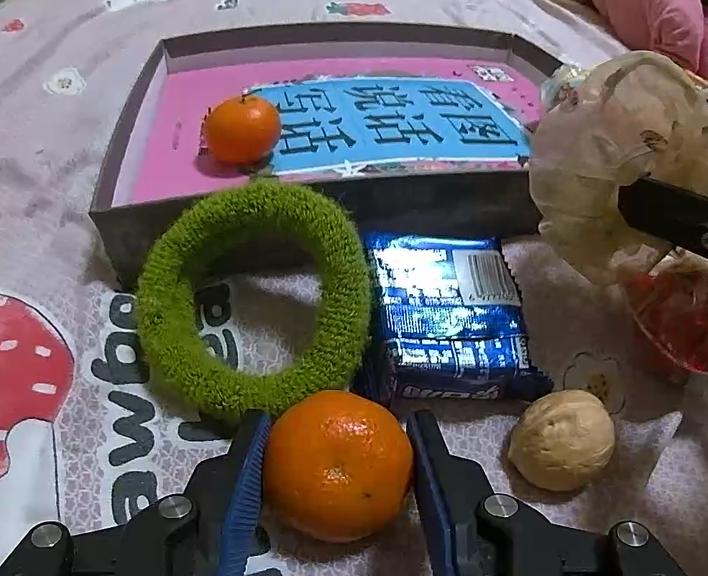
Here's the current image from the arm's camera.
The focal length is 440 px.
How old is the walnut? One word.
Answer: Unknown
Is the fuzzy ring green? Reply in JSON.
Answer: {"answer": "yes"}
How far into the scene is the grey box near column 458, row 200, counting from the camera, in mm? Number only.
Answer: 170
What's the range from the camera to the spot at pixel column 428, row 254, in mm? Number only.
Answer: 150
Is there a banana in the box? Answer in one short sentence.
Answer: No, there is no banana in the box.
